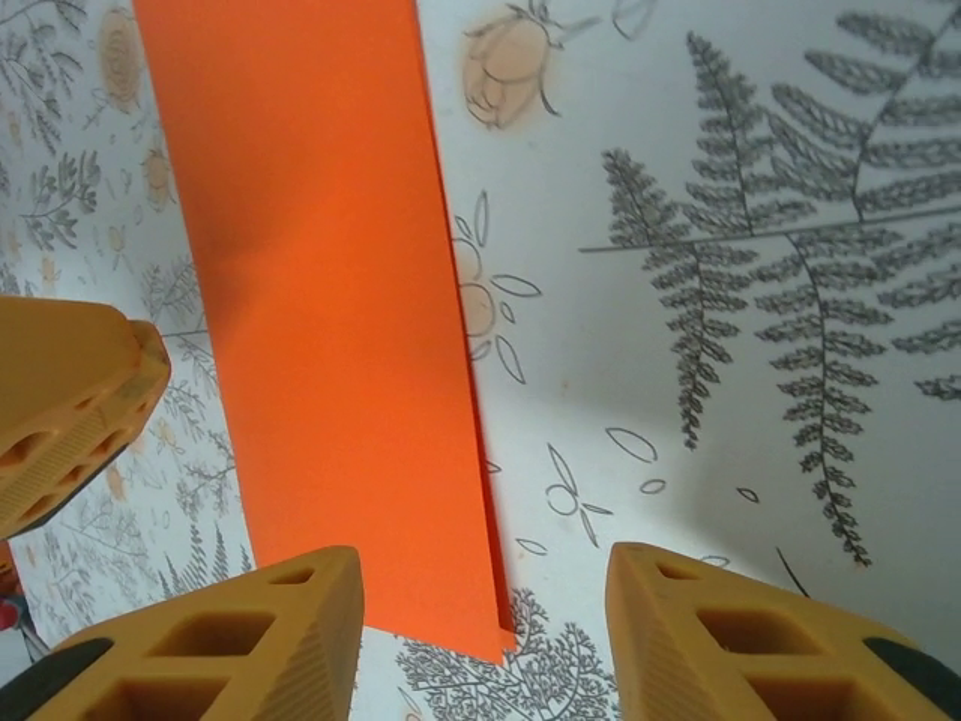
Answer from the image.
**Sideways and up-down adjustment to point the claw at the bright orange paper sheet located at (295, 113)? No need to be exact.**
For the TCP to aim directly at the bright orange paper sheet, the required in-plane correction is 4 centimeters left and 6 centimeters up.

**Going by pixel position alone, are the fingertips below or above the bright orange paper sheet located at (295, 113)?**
The fingertips appear below the bright orange paper sheet located at (295, 113) in the frame.

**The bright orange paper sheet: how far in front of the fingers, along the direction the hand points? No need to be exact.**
The approach depth from the fingertips to the bright orange paper sheet is about 8 centimeters.

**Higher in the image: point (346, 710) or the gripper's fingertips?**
In the image, the gripper's fingertips appear higher than point (346, 710).

